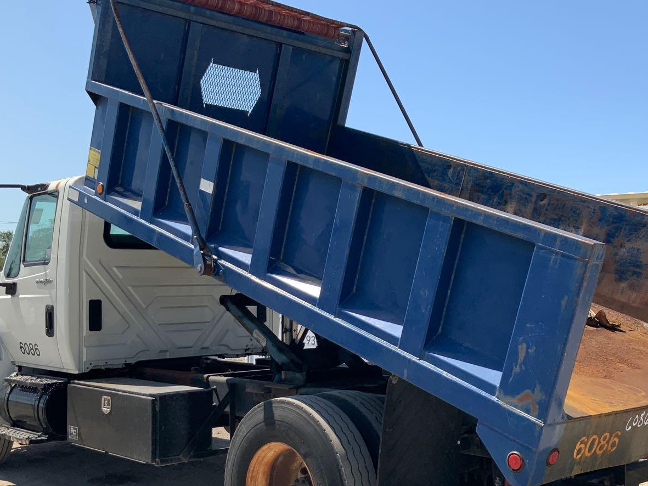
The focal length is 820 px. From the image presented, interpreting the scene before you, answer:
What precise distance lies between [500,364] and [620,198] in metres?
7.00

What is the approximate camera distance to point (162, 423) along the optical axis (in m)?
5.70

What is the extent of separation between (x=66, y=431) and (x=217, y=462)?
180cm

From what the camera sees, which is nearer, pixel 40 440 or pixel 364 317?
pixel 364 317

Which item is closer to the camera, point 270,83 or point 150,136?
point 150,136

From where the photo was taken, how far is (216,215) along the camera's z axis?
5.32 m

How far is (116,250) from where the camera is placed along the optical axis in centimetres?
703

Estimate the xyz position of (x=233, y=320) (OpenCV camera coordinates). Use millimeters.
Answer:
(-845, 726, 7717)

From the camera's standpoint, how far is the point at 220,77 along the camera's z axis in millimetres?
6695

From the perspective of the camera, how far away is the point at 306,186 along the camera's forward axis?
15.7ft

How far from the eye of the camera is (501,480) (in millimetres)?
4403

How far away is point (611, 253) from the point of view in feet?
18.7

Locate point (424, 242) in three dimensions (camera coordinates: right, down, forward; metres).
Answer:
(0.51, 0.00, 4.05)

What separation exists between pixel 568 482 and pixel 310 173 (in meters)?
2.33

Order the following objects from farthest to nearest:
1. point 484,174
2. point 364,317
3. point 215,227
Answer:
1. point 484,174
2. point 215,227
3. point 364,317

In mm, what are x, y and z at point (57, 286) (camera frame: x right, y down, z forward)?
(-2215, 368, 6975)

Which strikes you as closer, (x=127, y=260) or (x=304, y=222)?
(x=304, y=222)

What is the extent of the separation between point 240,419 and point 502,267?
2.67 metres

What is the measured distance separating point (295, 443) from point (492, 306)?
5.03ft

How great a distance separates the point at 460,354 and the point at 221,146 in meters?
2.20

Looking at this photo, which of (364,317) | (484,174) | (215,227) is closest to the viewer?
(364,317)

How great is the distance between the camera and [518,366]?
11.6 feet

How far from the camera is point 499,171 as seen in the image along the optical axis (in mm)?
6291
